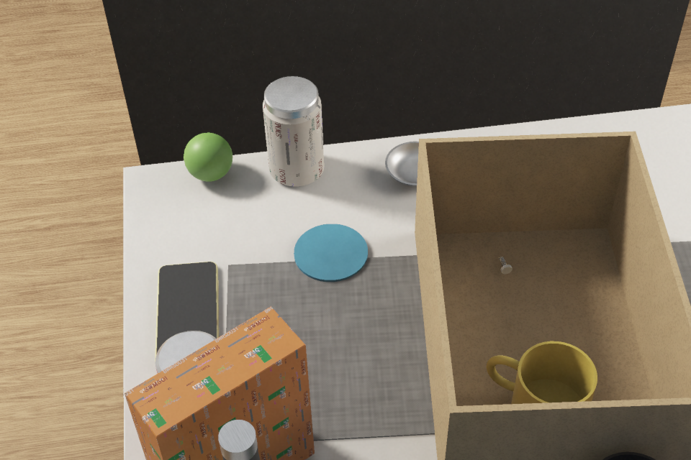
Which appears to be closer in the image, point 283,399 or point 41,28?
point 283,399

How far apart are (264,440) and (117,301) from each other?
1139 millimetres

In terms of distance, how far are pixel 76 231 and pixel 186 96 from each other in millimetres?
699

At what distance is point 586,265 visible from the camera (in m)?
1.327

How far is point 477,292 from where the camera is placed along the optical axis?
4.268 ft

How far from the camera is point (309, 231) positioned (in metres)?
1.369

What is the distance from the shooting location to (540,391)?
47.20 inches

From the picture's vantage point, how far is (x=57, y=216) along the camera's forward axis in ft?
7.531

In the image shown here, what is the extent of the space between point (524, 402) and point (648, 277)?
21.2cm

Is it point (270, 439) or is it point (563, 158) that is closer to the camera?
point (270, 439)

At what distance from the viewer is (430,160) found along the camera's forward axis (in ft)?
4.148

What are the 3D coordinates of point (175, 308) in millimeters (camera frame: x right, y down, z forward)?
(-210, 97, 1287)

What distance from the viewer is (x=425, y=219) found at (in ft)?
3.910

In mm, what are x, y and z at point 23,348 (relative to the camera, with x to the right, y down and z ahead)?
(-638, 236, 2061)

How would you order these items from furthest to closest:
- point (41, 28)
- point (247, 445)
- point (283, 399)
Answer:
point (41, 28) > point (283, 399) > point (247, 445)

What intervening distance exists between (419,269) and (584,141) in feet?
0.834

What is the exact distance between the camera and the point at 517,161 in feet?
4.166

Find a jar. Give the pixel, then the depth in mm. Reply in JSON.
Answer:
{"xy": [294, 131], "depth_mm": 1348}

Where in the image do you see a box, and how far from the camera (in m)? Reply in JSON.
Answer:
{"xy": [227, 390], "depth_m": 0.967}
